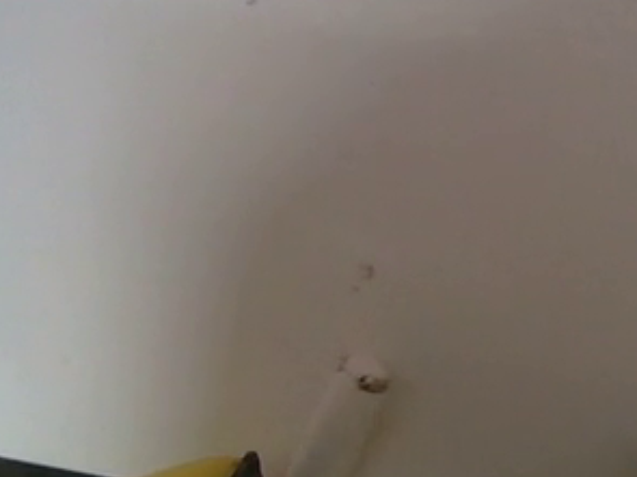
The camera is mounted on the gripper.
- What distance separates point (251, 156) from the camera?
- It's roughly 104 mm from the lens.
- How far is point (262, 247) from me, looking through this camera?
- It's roughly 105 mm from the lens.
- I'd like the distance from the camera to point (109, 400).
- 111 mm.
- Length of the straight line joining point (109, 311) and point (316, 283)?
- They're about 27 mm apart.
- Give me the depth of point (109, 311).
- I'd say 110 mm.
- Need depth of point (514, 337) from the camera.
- 97 mm, roughly.
